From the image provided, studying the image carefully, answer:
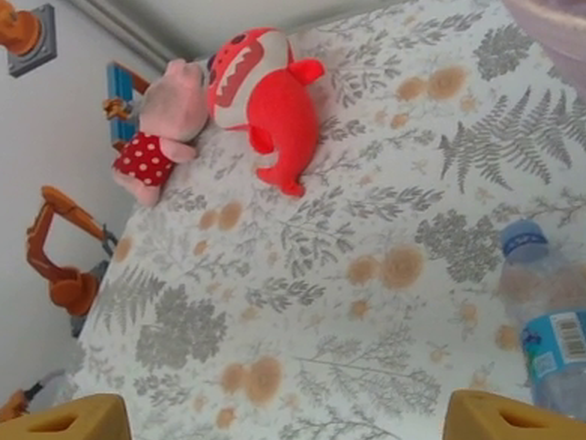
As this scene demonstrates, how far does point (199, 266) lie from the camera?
0.71 metres

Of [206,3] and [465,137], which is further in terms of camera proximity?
[206,3]

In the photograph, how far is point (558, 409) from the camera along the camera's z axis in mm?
336

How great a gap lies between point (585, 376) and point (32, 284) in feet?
2.46

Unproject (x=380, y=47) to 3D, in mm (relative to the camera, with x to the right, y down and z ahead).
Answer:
(100, -198, 672)

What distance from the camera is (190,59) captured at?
1028mm

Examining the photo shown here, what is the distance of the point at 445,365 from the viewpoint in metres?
0.46

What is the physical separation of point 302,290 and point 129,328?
0.28 meters

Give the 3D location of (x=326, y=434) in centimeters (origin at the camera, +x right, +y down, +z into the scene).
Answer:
(2.8, 18.0, 50.1)

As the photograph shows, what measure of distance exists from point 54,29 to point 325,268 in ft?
1.91

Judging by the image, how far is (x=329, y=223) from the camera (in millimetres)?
605

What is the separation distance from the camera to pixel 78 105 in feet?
2.94

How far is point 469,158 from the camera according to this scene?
528 millimetres

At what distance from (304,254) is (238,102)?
0.653ft

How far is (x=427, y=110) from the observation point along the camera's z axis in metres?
0.58

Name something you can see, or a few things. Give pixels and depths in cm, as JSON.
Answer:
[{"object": "blue cap", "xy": [525, 238], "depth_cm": 42.8}]

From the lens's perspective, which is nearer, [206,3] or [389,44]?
[389,44]

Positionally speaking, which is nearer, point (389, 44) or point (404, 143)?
point (404, 143)
